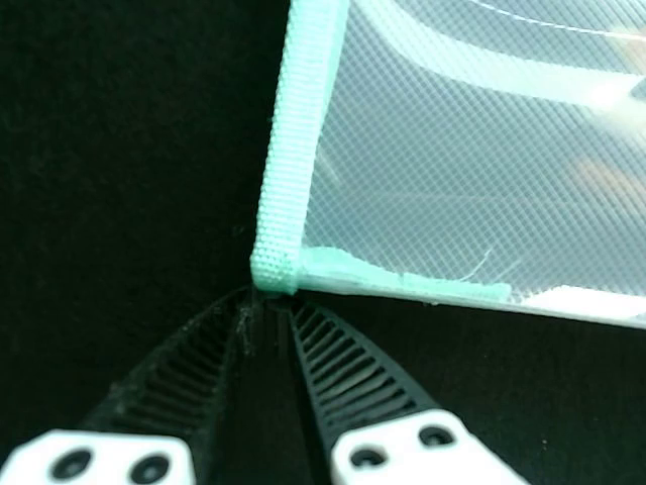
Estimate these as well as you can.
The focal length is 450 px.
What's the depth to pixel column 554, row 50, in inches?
5.7 inches.
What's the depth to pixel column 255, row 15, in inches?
5.8 inches.
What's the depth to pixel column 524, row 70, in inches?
5.7 inches.
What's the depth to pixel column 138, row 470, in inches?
2.8 inches.
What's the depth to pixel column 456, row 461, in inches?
2.9 inches.
